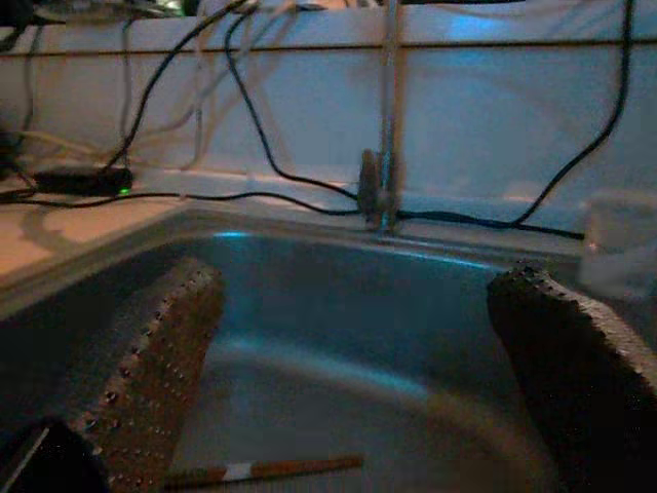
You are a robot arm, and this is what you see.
closer to camera (the surface at (449, 298) vs the surface at (140, 314)) ... surface at (140, 314)
the stick at (261, 470) distance from viewpoint (m) ... 0.377
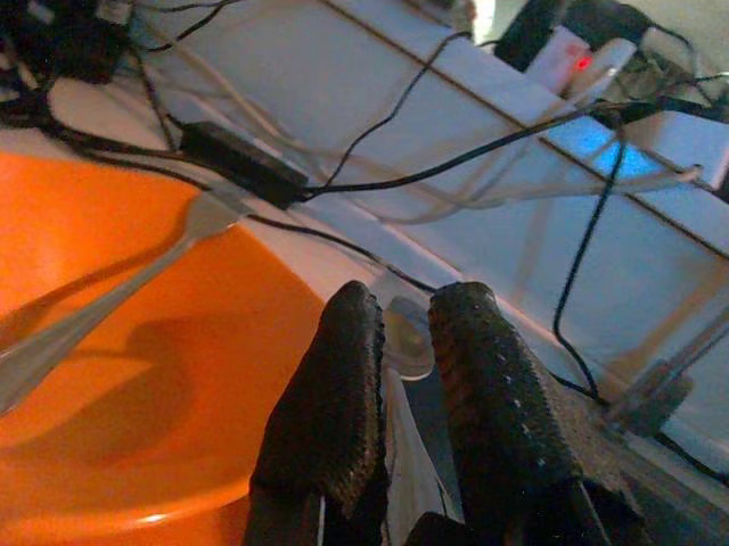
closer to camera (the surface at (501, 91) vs the metal utensil at (103, 308)) ... metal utensil at (103, 308)
the orange bowl at (137, 398) distance from viewpoint (m) ... 0.195
